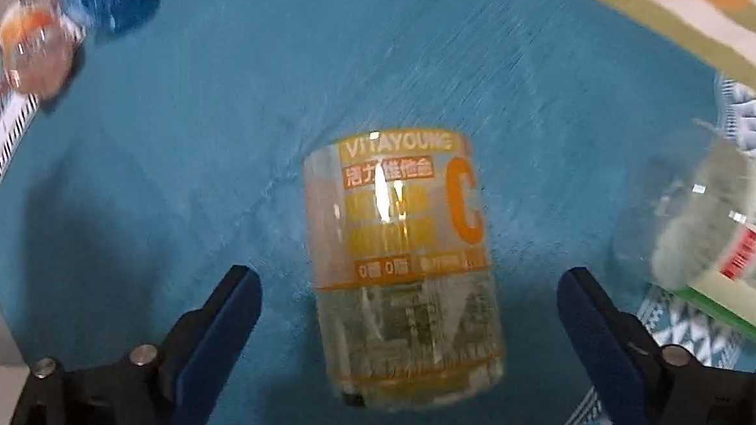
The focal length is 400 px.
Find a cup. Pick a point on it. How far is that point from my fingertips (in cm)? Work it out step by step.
Where the fingertips would meet: pixel (410, 271), depth ≈ 12.9 cm
Cup: pixel (401, 271), depth ≈ 10.1 cm
Forward = object depth − fingertip depth = 10.1 − 12.9 = -2.8 cm
Right of the fingertips ≈ -0.3 cm
Down from the fingertips ≈ -0.8 cm
Total distance = √(forward² + right² + down²) = √((-2.8)² + (-0.3)² + (-0.8)²) = 2.9 cm
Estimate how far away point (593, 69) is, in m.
0.174
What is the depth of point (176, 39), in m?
0.202
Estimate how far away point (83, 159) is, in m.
0.185
